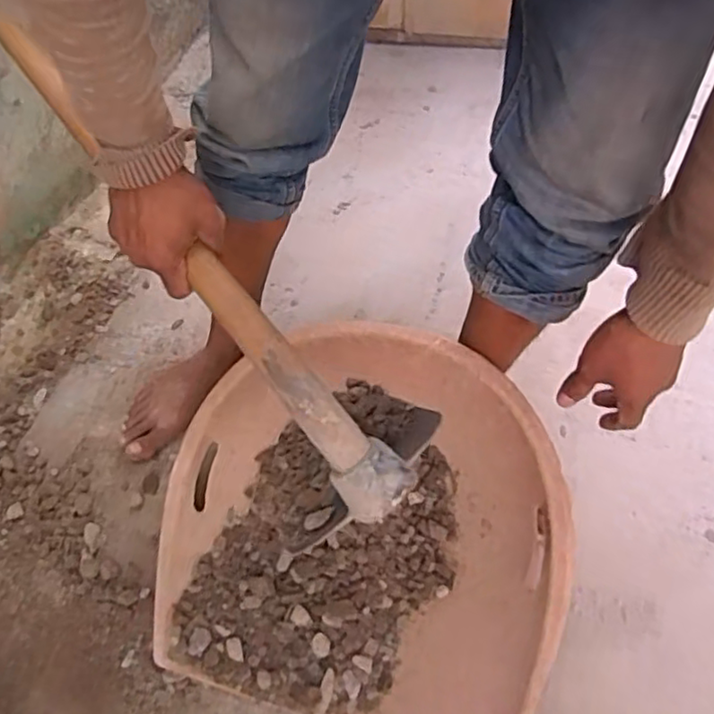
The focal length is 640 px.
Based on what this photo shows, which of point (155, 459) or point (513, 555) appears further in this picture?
point (155, 459)

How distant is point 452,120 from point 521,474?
2.959ft

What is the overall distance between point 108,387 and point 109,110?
0.568 metres

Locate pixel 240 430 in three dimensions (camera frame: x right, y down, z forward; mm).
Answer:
(-152, 93, 835)

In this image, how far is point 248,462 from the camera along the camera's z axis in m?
0.837

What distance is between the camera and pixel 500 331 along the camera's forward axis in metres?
0.731

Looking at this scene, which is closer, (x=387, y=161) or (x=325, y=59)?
(x=325, y=59)

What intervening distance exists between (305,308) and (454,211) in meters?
0.351

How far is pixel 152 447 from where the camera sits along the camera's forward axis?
862 millimetres

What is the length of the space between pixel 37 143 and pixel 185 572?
0.713 metres

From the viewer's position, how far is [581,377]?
568 mm

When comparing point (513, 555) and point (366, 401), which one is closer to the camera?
point (366, 401)

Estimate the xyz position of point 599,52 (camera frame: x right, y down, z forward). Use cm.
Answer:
(17.6, -22.3, 46.2)

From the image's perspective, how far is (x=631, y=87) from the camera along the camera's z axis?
467mm

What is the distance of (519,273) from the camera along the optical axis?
638 millimetres

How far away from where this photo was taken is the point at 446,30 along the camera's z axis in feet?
5.111

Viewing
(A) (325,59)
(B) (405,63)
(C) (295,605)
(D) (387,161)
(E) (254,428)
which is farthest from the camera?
(B) (405,63)

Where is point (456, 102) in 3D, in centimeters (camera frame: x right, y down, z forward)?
(22.5, -58.1, 142.9)

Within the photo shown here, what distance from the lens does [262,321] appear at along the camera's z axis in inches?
20.26

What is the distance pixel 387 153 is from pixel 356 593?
2.895 feet

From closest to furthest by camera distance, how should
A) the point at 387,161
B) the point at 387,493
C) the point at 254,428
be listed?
the point at 387,493 → the point at 254,428 → the point at 387,161

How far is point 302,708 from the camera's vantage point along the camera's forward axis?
666 millimetres

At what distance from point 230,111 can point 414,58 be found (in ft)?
3.632
